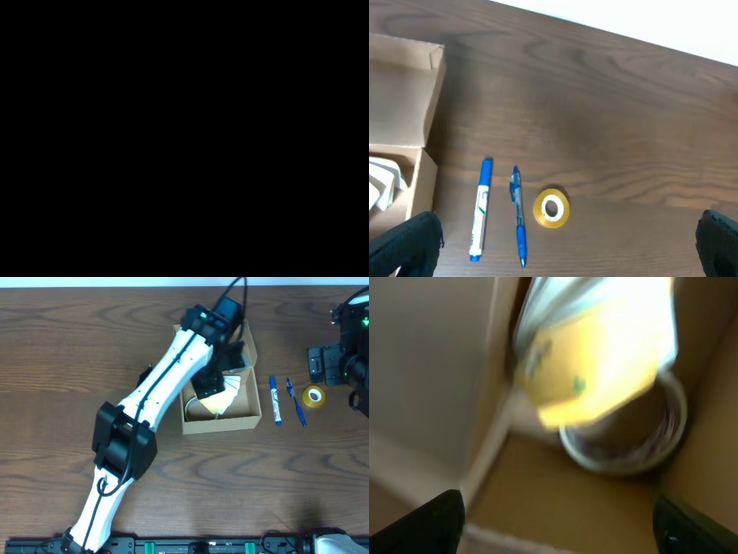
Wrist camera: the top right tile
end effector tip to the small yellow tape roll located at (551, 209) distance:
0.32 metres
the blue pen located at (518, 216) forward offset from the fingertips along the approach axis:
0.23 metres
sideways offset of the blue pen located at (518, 216) from fingertips:
0.07 metres left
